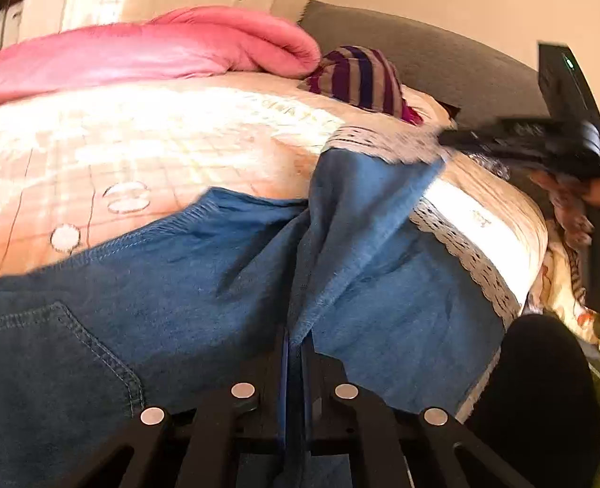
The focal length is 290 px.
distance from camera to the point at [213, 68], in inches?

32.8 in.

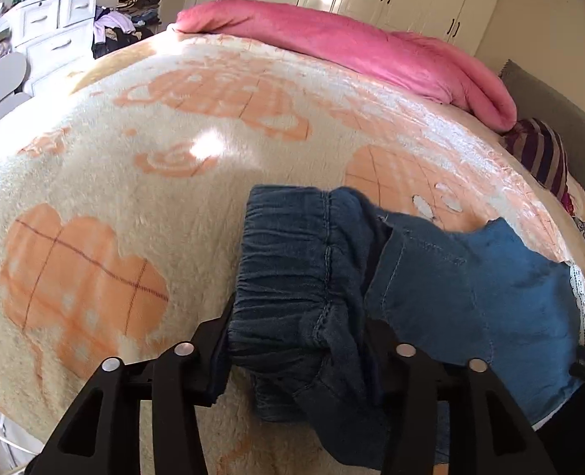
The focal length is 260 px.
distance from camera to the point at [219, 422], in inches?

3.5 in.

